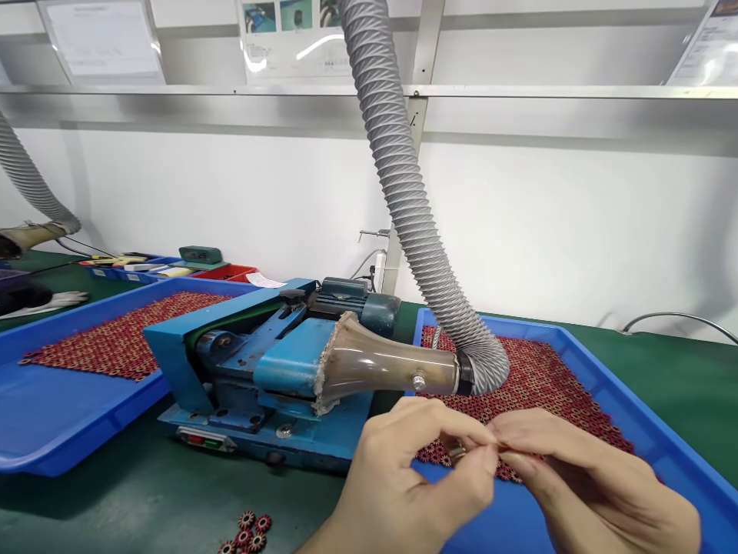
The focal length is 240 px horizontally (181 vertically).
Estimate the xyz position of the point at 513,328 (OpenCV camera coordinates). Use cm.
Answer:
(38.9, 18.3, 62.7)

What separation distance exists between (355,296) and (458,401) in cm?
32.3

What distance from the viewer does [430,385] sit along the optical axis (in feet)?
0.988

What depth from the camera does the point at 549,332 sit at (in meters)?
0.606

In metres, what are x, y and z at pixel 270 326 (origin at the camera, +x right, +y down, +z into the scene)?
(-0.148, 0.101, 0.373)

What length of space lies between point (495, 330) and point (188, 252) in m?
1.160

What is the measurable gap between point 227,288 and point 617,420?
1003mm

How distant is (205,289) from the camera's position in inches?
31.99

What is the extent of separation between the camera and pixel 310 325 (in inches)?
14.68

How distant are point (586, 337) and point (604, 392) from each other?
46.7cm

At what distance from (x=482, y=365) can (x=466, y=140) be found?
0.720m

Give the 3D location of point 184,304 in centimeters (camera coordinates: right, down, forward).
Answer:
(-55.7, 11.2, 75.4)

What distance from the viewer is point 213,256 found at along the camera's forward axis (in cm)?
100.5

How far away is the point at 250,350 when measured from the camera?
32.2 centimetres

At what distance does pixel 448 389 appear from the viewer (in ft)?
0.983

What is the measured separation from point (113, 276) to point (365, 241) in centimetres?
94.5

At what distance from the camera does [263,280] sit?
519 mm

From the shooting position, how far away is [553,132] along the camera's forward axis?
600mm
